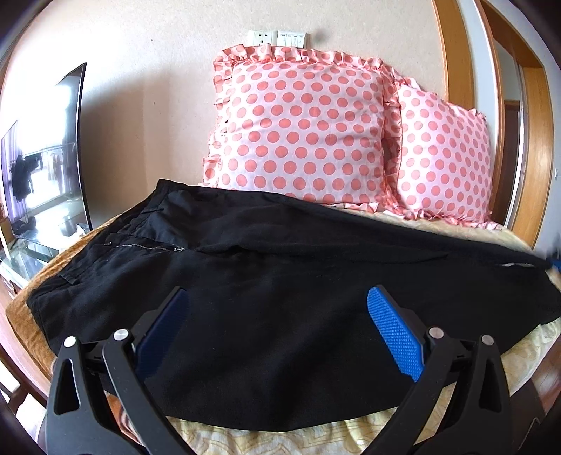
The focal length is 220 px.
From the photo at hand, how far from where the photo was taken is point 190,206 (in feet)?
1.289

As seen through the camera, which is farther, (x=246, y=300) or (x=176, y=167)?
(x=176, y=167)

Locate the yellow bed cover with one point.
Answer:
(316,438)

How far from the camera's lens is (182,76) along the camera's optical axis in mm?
489

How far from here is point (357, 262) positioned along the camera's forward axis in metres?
0.268

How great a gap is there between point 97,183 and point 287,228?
0.826 meters

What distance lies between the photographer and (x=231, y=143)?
47.1 cm

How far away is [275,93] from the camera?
17.36 inches

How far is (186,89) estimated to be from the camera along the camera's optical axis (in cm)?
50.8

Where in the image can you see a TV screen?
(46,158)

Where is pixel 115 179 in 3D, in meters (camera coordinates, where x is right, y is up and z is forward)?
(-0.616, 0.185, 0.623)

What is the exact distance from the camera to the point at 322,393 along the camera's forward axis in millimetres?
113

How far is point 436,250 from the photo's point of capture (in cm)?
26.2

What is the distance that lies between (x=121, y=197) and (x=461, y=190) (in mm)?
1117

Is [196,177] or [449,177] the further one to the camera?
[196,177]

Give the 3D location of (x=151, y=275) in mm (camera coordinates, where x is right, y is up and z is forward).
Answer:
(-145, -53, 208)

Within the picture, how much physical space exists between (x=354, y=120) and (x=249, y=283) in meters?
0.449

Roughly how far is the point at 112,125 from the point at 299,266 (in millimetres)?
814

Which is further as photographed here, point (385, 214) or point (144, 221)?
point (385, 214)
